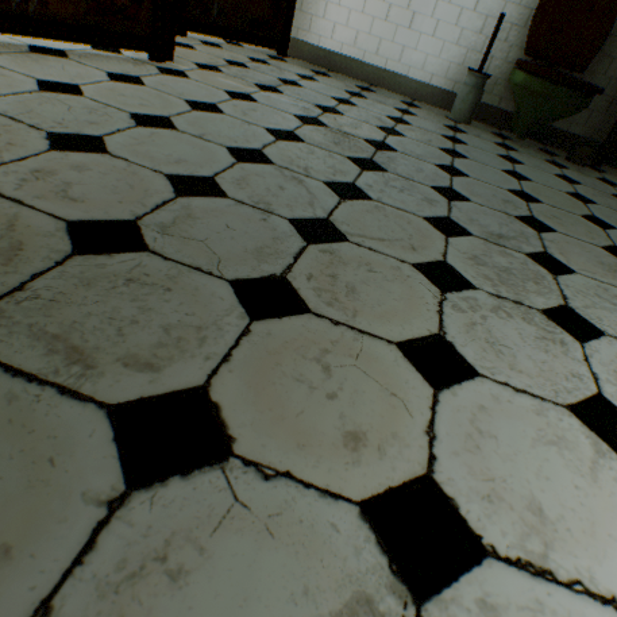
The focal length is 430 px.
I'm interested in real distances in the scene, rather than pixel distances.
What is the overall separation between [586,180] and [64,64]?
3292 mm

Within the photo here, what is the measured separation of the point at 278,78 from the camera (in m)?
3.09

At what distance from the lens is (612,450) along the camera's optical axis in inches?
33.7

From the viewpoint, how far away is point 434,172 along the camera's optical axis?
217 centimetres

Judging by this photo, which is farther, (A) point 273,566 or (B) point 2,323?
(B) point 2,323

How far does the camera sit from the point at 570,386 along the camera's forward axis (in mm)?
995

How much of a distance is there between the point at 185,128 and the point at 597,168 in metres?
3.48

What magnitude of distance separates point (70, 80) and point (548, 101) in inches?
113

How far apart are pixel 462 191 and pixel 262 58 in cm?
245

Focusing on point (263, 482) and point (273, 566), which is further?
point (263, 482)

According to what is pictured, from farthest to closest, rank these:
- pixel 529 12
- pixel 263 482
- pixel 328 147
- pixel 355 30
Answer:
pixel 355 30, pixel 529 12, pixel 328 147, pixel 263 482

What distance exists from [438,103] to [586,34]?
121 centimetres

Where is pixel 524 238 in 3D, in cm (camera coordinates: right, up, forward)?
(90, 29, 172)

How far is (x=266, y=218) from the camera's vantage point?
1.33 m

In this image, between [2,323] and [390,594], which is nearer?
[390,594]

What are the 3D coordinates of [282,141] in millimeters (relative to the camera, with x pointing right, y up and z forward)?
(-110, 764, 1971)

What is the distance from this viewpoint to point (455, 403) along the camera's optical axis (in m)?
0.87

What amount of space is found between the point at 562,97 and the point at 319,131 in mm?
1821

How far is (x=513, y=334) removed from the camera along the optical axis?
112 cm

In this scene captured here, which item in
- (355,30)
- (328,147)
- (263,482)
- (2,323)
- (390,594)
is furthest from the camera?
(355,30)

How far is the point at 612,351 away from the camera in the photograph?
3.83 ft

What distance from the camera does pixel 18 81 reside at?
69.0 inches

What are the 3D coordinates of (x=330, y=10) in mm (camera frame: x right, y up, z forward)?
(201, 2628, 3758)
